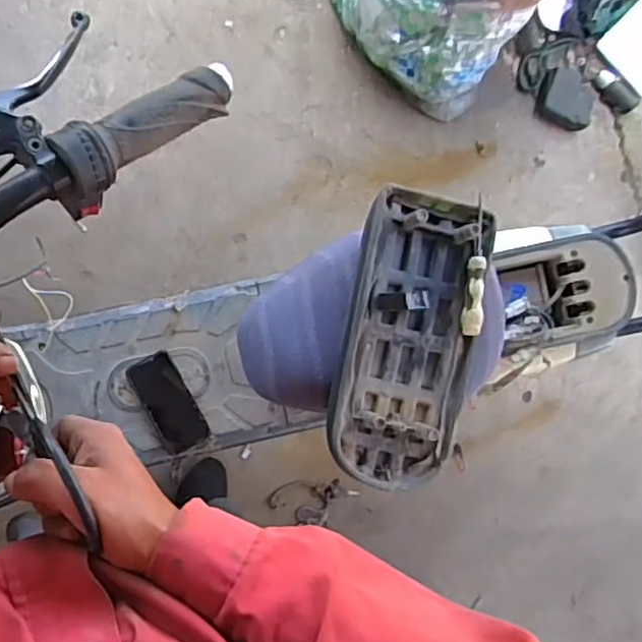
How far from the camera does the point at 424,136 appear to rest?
143.2 centimetres

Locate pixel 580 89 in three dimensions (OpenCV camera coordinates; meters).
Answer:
(0.483, -0.445, 1.434)

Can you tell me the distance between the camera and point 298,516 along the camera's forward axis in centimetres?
130.9

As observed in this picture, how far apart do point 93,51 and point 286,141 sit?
17.03 inches

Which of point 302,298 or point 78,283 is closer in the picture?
point 302,298

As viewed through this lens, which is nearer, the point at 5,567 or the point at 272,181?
the point at 5,567

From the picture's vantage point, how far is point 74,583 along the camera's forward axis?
36.7cm

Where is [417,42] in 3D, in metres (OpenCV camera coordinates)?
(0.161, -0.506, 1.293)

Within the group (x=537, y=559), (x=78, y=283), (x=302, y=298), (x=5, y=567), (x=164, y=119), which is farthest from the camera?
(x=537, y=559)

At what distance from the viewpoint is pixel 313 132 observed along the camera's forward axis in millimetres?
1388

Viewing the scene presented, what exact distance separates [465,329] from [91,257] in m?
0.834

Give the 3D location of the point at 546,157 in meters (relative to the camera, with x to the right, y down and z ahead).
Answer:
(0.429, -0.319, 1.442)

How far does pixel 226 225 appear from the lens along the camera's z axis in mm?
1344

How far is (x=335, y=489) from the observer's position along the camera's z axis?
1324 mm

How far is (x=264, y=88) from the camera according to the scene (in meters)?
1.372

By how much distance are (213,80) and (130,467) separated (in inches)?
10.82

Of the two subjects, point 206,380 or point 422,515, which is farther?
point 422,515

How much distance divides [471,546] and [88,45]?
126.7cm

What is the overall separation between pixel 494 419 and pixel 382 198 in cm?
82.6

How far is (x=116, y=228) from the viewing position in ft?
4.206

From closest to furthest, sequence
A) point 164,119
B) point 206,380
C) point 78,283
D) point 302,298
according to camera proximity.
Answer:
point 164,119, point 302,298, point 206,380, point 78,283

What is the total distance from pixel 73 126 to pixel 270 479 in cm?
101.0

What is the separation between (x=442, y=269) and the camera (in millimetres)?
697
